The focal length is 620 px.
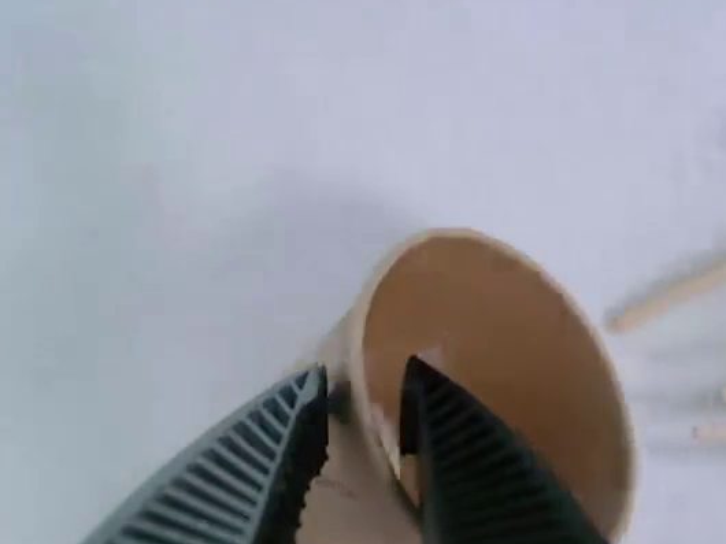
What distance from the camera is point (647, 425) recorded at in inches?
7.17

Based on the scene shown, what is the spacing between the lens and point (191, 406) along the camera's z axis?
0.205m

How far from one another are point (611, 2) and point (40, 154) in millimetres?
180

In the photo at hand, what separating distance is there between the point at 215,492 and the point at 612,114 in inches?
5.73

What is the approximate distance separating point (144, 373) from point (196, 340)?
22 millimetres

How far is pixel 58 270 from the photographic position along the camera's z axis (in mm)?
207

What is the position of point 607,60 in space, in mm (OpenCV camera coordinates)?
(68, -58, 174)

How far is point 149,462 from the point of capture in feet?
0.691

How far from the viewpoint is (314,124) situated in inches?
7.36

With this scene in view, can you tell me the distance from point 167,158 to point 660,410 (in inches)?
6.53

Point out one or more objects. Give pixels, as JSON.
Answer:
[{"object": "paper cup", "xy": [512, 340]}]

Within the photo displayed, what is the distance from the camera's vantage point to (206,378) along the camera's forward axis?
0.667 ft

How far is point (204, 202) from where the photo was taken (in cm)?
19.6

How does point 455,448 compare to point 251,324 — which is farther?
point 251,324

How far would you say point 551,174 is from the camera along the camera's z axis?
7.02 inches

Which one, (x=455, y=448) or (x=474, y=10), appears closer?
(x=455, y=448)

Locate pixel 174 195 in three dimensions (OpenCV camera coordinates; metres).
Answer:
(-0.060, -0.024, 0.197)

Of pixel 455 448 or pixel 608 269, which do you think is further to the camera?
pixel 608 269
